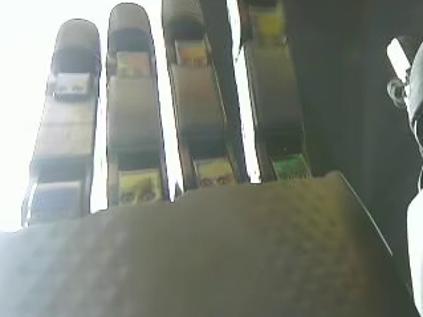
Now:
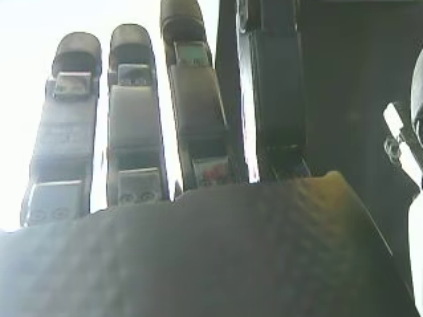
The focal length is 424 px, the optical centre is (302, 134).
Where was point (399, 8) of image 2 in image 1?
out of view
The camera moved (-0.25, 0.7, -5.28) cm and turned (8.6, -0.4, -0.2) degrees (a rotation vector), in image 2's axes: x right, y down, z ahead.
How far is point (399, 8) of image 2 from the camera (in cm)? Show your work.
In image 1: out of view, so can't triangulate
Depth ~ 82.2 cm
